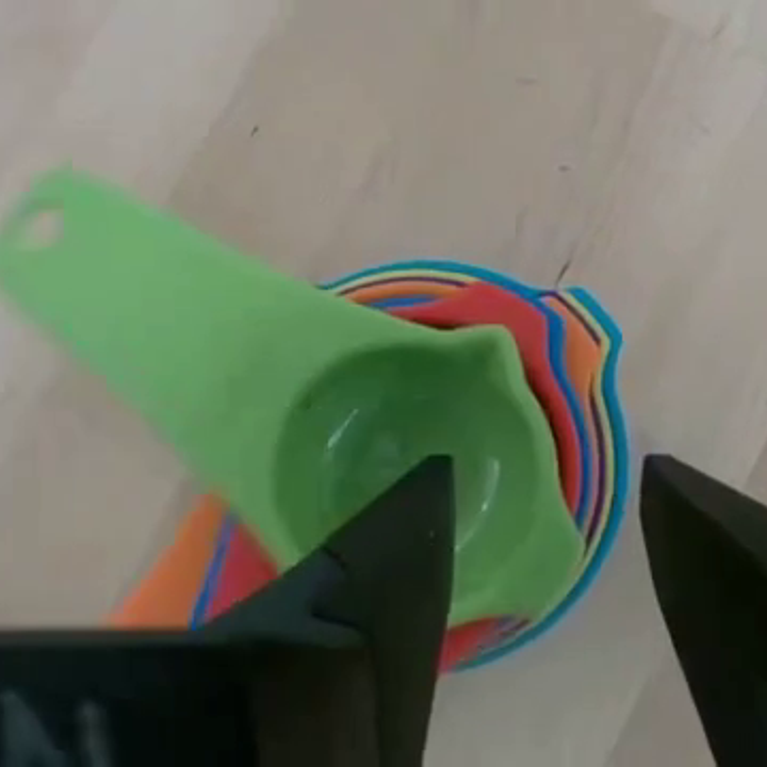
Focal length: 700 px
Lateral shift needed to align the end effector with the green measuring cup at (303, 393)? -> left by 4.4 cm
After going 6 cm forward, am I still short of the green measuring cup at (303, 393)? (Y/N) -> N
